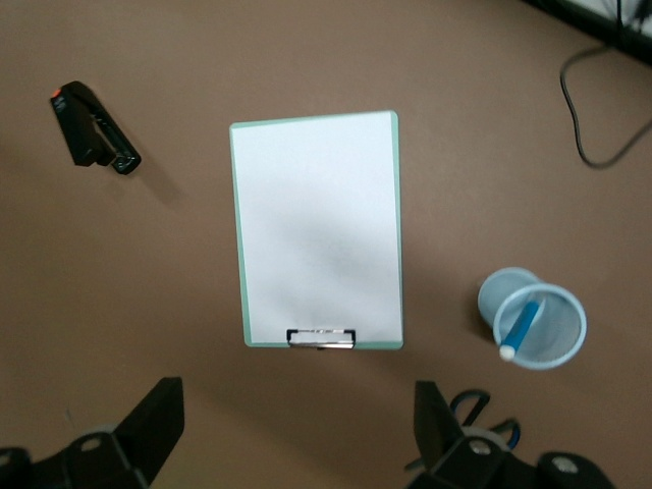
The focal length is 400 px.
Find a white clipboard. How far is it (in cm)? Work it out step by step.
Position in the image: (318, 224)
Edges: (313, 117), (323, 347)
Apparent size = sqrt((323 - 313)^2 + (347 - 117)^2) = 230 px
Physical size ≈ 30.6 cm
Depth = focal length * physical size / apparent size = 400 * 30.6 / 230 = 53.2 cm
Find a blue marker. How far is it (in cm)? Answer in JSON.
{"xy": [522, 328], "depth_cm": 41.9}
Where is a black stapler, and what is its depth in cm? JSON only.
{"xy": [94, 127], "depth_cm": 50.8}
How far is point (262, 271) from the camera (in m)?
0.545
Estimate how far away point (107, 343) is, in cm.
60.1
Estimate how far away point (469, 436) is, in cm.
11.0
